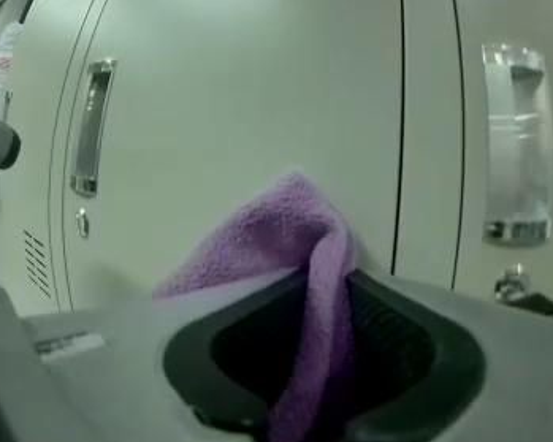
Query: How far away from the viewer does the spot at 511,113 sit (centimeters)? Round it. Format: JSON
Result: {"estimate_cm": 7}
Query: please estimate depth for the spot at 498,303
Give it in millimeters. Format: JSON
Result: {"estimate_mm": 95}
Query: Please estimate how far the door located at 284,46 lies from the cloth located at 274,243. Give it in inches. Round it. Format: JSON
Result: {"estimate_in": 4}
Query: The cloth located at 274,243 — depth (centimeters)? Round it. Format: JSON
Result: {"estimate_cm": 11}
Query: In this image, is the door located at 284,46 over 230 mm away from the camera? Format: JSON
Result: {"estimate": false}
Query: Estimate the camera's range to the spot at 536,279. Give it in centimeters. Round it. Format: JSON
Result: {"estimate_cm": 9}
